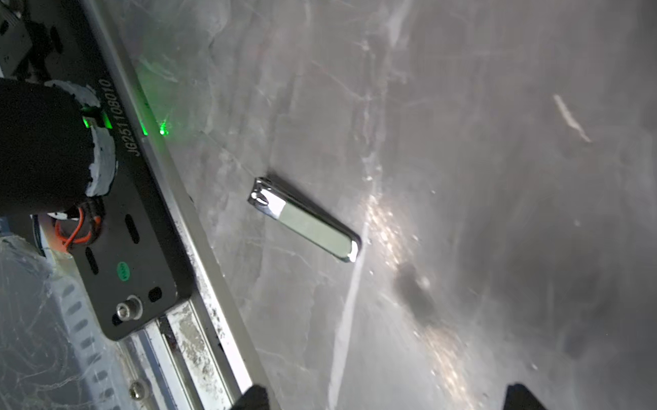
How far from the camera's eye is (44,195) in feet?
0.604

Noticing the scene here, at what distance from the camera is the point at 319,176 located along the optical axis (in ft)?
0.510

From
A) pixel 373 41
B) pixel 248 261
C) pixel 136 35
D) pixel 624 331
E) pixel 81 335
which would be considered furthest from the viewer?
pixel 81 335

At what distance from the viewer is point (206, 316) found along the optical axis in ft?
0.630

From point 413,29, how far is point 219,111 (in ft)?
0.331

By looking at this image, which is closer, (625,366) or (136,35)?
(625,366)

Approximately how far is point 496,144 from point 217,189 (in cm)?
13.5

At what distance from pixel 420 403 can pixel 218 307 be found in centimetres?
11.1

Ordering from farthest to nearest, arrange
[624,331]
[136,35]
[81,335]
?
1. [81,335]
2. [136,35]
3. [624,331]

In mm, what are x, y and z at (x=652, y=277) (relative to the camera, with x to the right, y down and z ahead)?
(107, 22, 101)

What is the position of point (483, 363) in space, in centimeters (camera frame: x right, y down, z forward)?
(6.1, 5.8, 12.7)

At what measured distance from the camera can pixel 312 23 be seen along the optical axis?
152 mm

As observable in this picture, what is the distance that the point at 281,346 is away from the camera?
0.562 feet

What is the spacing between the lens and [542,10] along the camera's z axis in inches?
4.40

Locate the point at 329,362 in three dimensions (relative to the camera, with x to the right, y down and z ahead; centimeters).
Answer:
(0.2, 6.9, 15.9)

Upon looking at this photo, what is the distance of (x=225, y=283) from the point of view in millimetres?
185

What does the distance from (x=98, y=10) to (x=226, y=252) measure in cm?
15.2

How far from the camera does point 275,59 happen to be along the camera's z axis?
0.532 feet

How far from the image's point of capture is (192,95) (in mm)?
187

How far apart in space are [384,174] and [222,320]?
0.113 m

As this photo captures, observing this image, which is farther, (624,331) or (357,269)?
(357,269)

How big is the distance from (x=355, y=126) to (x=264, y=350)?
0.371ft
